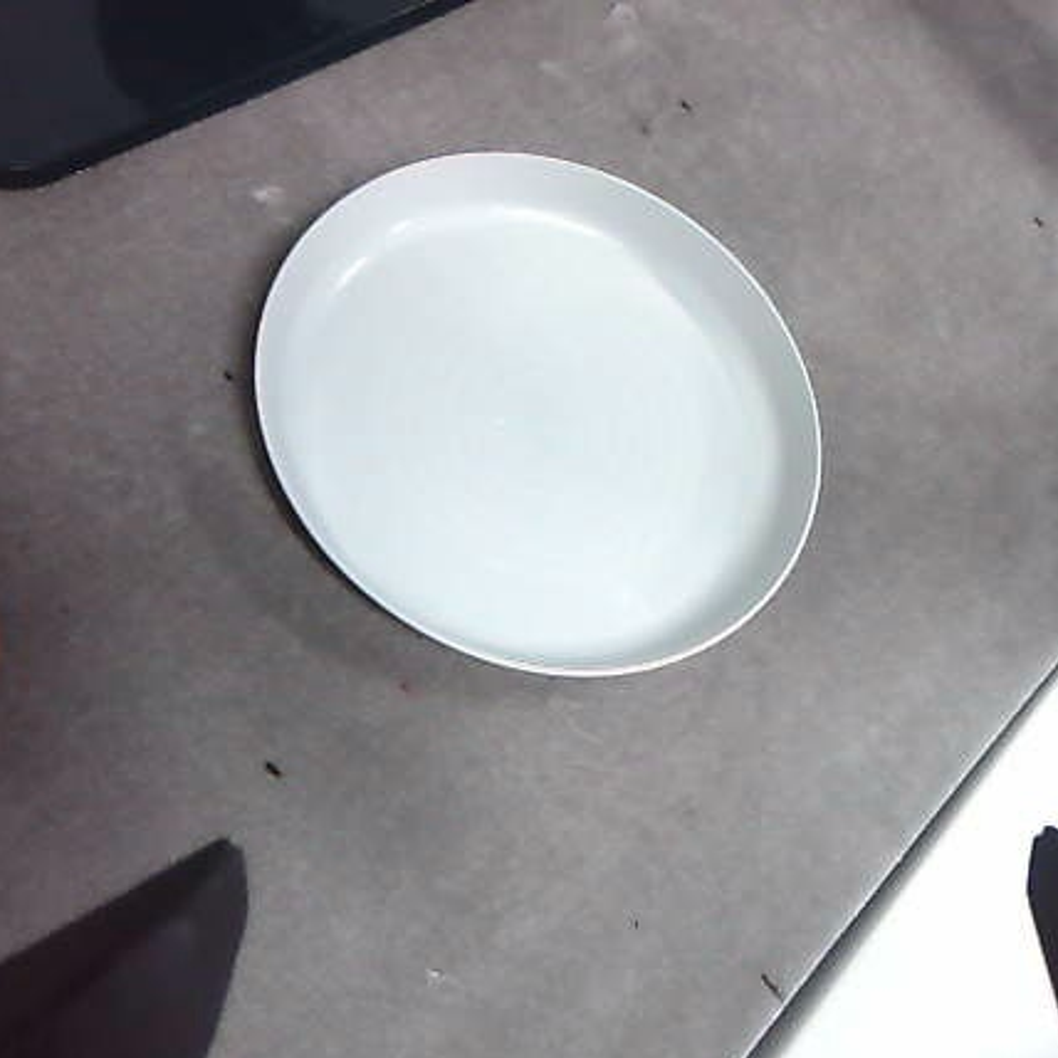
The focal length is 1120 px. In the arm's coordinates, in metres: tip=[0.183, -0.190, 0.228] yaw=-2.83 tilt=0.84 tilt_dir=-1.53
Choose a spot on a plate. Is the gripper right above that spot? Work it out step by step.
Plate: pixel (537, 401)
Spot straight below the gripper: (428, 1024)
Gap right in the image ≈ 0.019 m
Gap up in the image ≈ 0.193 m
Image right, in the arm's axes = (cos(yaw), sin(yaw)) = (cos(-2.83), sin(-2.83)) = (-0.952, -0.307)
Image up, in the arm's axes = (-sin(yaw), cos(yaw)) = (0.307, -0.952)
Move = gap right · image right + gap up · image up = 0.019 · (-0.952, -0.307) + 0.193 · (0.307, -0.952) = (0.041, -0.190) m
Target = tip + move = (0.183, -0.190) + (0.041, -0.190) = (0.224, -0.380) m
Distance to move = √(0.041² + (-0.190)²) = 0.194 m
Lined up (within 0.02 m)? 0.194 ≥ 0.02, so no
